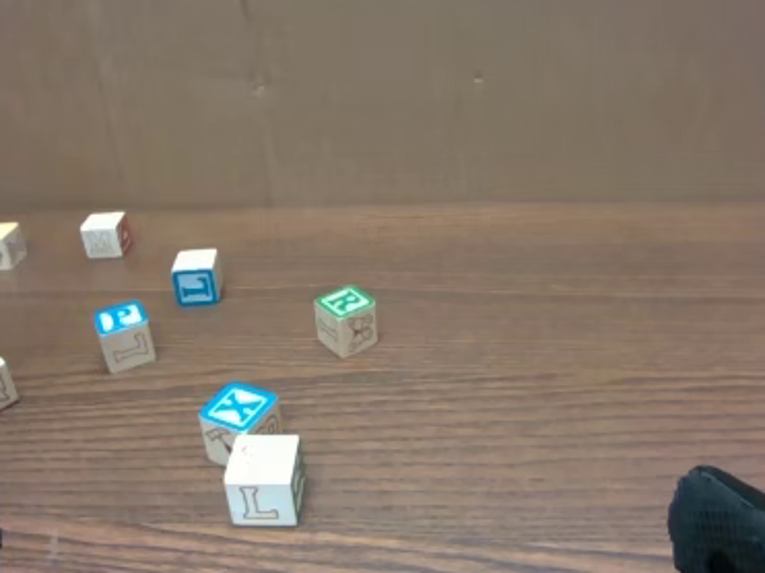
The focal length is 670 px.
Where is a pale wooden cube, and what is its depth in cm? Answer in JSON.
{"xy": [264, 470], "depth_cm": 29.9}
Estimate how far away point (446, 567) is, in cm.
28.2
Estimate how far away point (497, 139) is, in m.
0.592
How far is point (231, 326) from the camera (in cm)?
46.2
